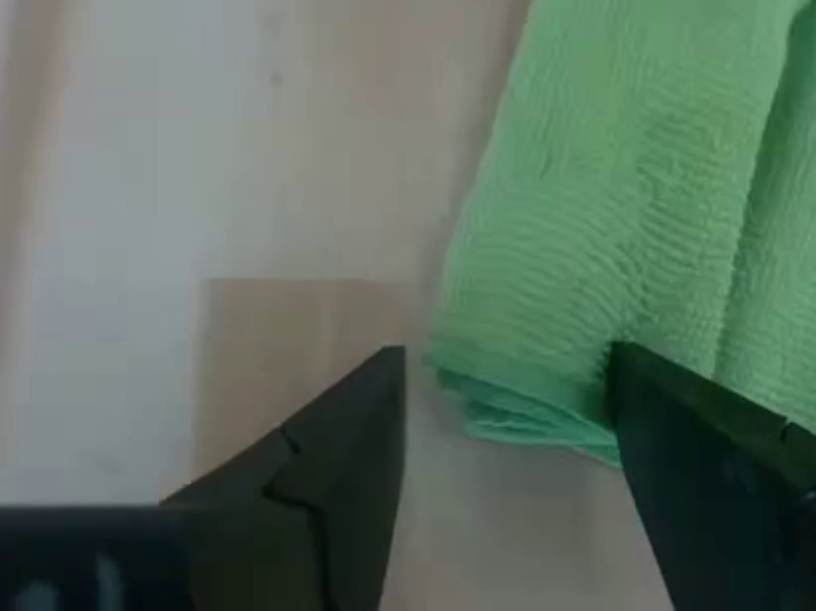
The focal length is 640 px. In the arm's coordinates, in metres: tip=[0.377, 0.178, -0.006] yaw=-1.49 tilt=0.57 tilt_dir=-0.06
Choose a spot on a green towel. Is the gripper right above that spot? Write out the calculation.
Green towel: at (777, 193)
Where the gripper would land: (503, 365)
Offset right in the picture ≈ 0.057 m
Offset up in the picture ≈ 0.035 m
Picture right, in the arm's axes = (cos(yaw), sin(yaw)) = (cos(-1.49), sin(-1.49)) = (0.081, -0.997)
Picture up, in the arm's axes = (-sin(yaw), cos(yaw)) = (0.997, 0.081)
Move = offset right × picture right + offset up × picture up = 0.057 × (0.081, -0.997) + 0.035 × (0.997, 0.081) = (0.040, -0.054) m
Target = tip + move = (0.377, 0.178) + (0.040, -0.054) = (0.417, 0.124) m
Distance to move = √(0.040² + (-0.054)²) = 0.067 m
Lined up (within 0.02 m)? 0.067 ≥ 0.02, so no
